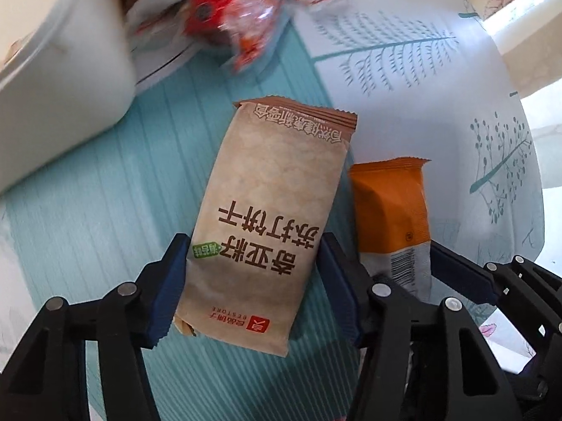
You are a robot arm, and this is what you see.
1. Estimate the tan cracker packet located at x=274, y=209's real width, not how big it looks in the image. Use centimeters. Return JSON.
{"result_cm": 4.9}
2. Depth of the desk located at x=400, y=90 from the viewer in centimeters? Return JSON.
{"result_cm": 13.1}
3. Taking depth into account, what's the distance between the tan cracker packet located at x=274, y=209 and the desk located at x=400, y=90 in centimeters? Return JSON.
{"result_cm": 10.7}
